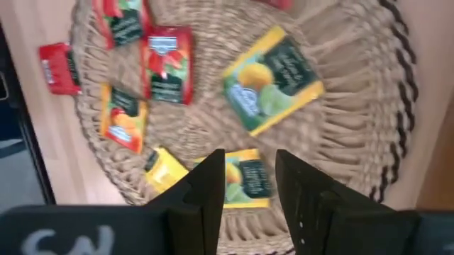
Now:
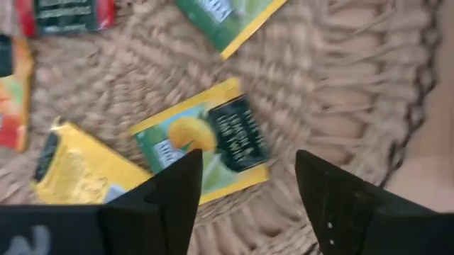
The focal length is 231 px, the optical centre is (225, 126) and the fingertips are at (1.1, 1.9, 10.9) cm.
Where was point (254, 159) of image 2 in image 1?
[263, 194]
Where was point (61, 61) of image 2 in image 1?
[162, 113]
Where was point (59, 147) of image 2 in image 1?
[158, 158]
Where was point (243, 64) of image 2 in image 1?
[265, 139]
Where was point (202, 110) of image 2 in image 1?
[236, 160]
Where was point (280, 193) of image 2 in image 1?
[277, 214]
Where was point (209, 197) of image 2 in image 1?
[234, 205]
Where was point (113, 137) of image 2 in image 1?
[186, 159]
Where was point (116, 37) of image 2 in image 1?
[192, 107]
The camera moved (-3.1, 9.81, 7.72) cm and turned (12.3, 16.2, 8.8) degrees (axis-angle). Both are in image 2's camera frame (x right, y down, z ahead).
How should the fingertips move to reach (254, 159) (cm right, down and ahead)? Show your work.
In image 1: (263, 194)
Lens distortion: small
Corrected for the turn = (263, 194) rotated by (-12.3, -16.2, -8.8) degrees = (212, 249)
Parallax in y = 249 - 159 = 90 px
Pixels from centre = 249 - 126 = 123 px
Depth = (focal length · move down - pixels from centre · move ahead) / parallax = (231 · 9.81 - 123 · 7.72) / 90 = (2266.11 - 949.56) / 90 = 1316.55 / 90 = 14.6 cm
Right of the camera = (x - centre x) · depth / focal length = (254 - 225) · 14.6 / 231 = 1.8 cm
Down from the camera = (y - centre y) · depth / focal length = (159 - 126) · 14.6 / 231 = 2.1 cm
Offset = (right, down, depth) - fingertips = (1.8, 2.1, 14.6) - (1.1, 1.9, 10.9) = (0.7, 0.2, 3.7) cm
Would closing now pinch that exact spot? no
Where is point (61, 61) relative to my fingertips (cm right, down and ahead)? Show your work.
In image 1: (162, 113)
Lens distortion: small
Corrected for the turn = (162, 113) rotated by (-12.3, -16.2, -8.8) degrees = (85, 182)
Parallax in y = 182 - 61 = 121 px
Pixels from centre = 182 - 126 = 56 px
Depth = (focal length · move down - pixels from centre · move ahead) / parallax = (231 · 9.81 - 56 · 7.72) / 121 = (2266.11 - 432.32) / 121 = 1833.79 / 121 = 15.2 cm
Right of the camera ≈ -10.9 cm
Down from the camera ≈ -4.4 cm
Offset = (right, down, depth) - fingertips = (-10.9, -4.4, 15.2) - (1.1, 1.9, 10.9) = (-12.0, -6.3, 4.3) cm
Would closing now pinch that exact spot? no
